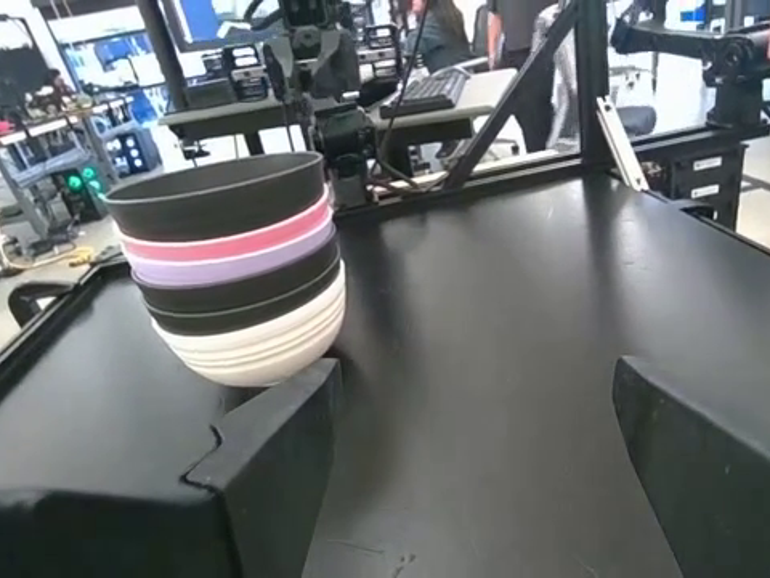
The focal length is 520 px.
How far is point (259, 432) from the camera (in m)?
0.072
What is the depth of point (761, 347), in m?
0.354
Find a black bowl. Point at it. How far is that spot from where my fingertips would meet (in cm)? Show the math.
Where the fingertips would meet: pixel (482, 385), depth ≈ 11.0 cm
Black bowl: pixel (214, 201), depth ≈ 31.3 cm
Forward = object depth − fingertip depth = 31.3 − 11.0 = 20.3 cm
Right of the fingertips ≈ -14.3 cm
Down from the fingertips ≈ -7.5 cm
Straight-line distance = √(forward² + right² + down²) = √(20.3² + (-14.3)² + (-7.5)²) = 25.9 cm
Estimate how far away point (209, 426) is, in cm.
38.2
